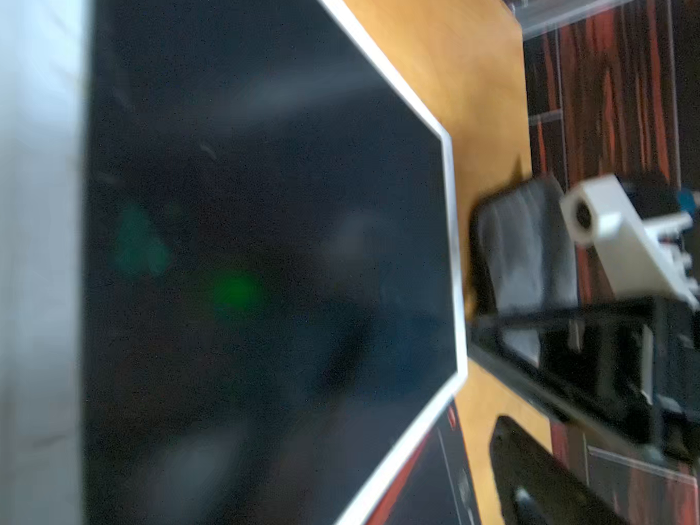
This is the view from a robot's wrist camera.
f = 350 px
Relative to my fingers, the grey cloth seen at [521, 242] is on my right.
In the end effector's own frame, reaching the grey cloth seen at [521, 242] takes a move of 18.5 cm right, 6.5 cm down and 22.7 cm forward.
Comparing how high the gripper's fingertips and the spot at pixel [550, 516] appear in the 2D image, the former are higher.
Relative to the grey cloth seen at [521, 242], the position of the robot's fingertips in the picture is lower.
